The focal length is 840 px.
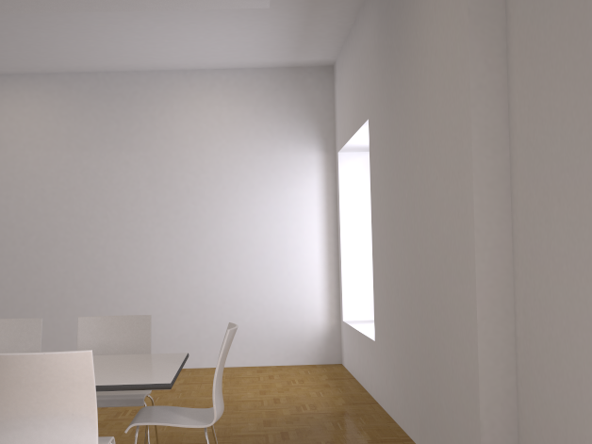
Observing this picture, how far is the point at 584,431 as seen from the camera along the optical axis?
10.7 ft

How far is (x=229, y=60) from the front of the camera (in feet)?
31.1

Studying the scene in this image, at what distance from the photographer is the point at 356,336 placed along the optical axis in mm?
8431

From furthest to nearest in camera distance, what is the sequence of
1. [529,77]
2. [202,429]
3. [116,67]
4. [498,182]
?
[116,67] → [202,429] → [498,182] → [529,77]

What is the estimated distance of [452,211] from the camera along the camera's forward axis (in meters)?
4.50

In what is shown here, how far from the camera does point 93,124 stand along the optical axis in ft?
31.9

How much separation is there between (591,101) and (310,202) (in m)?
6.75

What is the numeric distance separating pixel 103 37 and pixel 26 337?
396 centimetres

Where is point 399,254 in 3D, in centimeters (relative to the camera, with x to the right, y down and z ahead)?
(74, 24, 605)

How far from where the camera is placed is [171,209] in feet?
32.0

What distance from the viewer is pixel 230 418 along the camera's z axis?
21.7ft

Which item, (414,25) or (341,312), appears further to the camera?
(341,312)

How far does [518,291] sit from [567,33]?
126cm

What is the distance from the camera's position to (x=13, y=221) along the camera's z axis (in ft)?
31.5

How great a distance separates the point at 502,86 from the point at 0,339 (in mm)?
3414

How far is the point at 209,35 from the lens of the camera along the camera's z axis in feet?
27.4

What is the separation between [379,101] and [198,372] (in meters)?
4.07

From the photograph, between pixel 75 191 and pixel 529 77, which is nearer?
pixel 529 77

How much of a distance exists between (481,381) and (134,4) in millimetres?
4226

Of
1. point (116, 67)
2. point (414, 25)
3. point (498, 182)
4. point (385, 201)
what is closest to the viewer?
point (498, 182)

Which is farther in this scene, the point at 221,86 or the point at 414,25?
the point at 221,86

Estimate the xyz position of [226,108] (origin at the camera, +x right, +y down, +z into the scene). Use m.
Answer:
(-0.82, -1.32, 9.83)

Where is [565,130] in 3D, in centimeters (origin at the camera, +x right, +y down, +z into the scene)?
(108, -36, 342)
